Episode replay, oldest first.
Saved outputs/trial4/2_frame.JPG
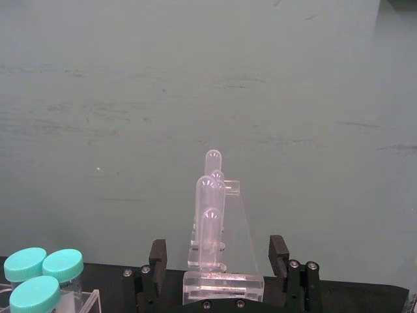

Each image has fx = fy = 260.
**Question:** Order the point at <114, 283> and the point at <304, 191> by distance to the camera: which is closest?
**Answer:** the point at <114, 283>

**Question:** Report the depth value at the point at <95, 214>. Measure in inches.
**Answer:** 27.5 inches

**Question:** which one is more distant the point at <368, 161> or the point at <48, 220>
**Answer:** the point at <48, 220>

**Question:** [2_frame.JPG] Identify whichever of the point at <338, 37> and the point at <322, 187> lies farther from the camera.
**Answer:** the point at <322, 187>

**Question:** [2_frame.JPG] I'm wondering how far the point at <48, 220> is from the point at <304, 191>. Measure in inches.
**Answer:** 27.4 inches

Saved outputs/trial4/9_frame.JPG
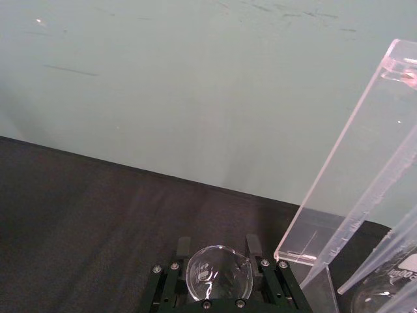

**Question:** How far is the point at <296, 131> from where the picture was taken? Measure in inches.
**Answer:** 20.8 inches

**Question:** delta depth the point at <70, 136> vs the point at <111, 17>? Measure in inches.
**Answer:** 7.6 inches

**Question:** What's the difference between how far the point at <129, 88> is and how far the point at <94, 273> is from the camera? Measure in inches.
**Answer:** 13.4 inches

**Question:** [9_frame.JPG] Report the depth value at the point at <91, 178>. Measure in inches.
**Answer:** 10.8 inches

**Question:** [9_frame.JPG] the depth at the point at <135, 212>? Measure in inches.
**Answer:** 9.9 inches

